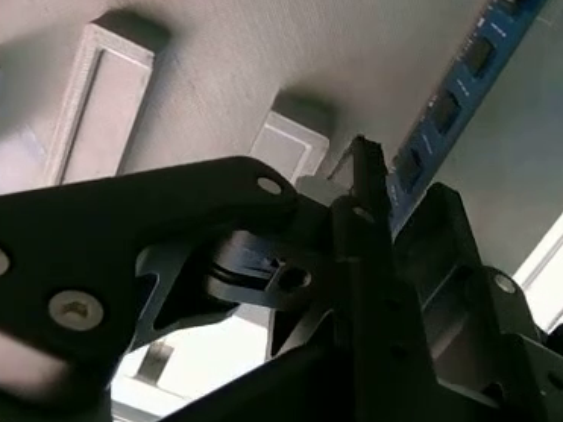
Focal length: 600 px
how far away is the grey holder block located at (106, 102) from the camera in this shot
In cm, please. No need to be exact.
Answer:
It's 16 centimetres away.
Determine whether the spot at (422, 25) is located at a distance greater than 9 centimetres from the camera. Answer yes or no.
Answer:
Yes
How far does the camera sit from the spot at (219, 25) in cm? No need to be exact.
Answer:
16 centimetres, roughly.
I need to know: is the spot at (374, 337) over 10 centimetres from the camera? Answer yes or no.
Answer:
No
Camera distance of the spot at (275, 254) in cm? No need to be exact.
Answer:
The depth is 11 centimetres.
